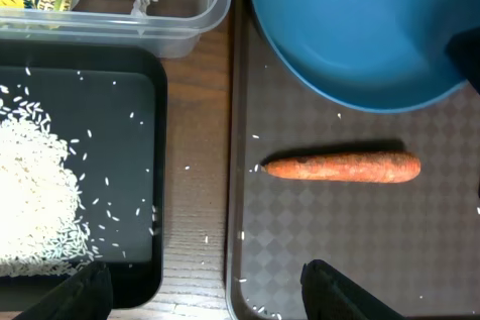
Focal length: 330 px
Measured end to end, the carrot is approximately 5.0 inches.
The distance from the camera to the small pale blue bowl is 11.0 inches.
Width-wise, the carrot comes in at 0.9 inches.
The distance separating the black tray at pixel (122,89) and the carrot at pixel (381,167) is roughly 8.6 inches.
